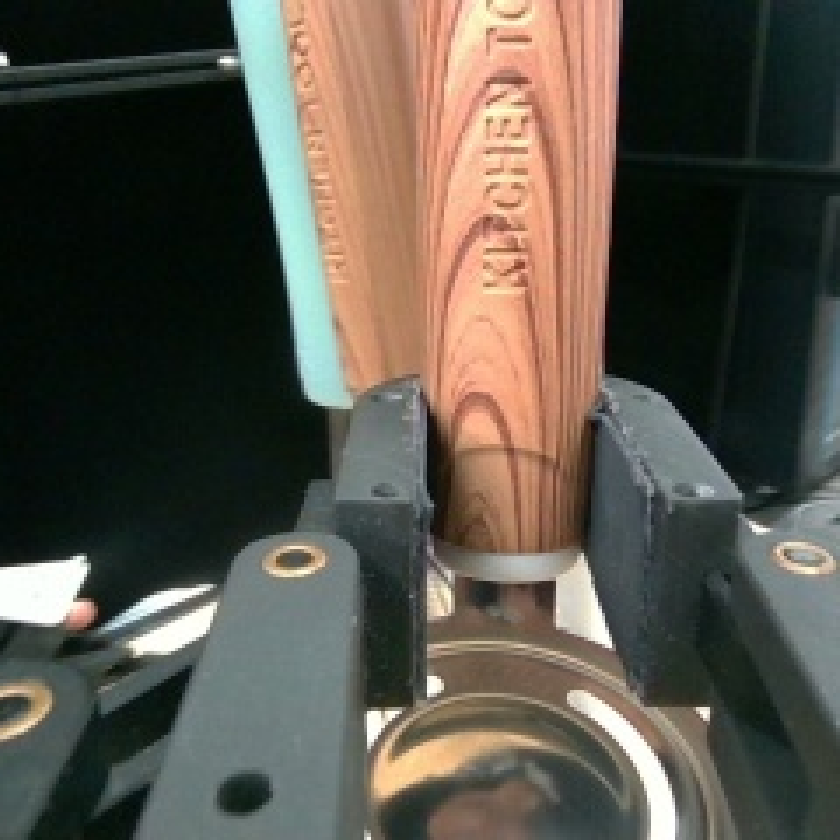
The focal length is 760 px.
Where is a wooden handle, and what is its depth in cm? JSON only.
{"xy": [516, 57], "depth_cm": 8.7}
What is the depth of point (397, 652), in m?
0.079
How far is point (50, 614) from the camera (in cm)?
36.4
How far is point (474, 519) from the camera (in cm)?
10.1
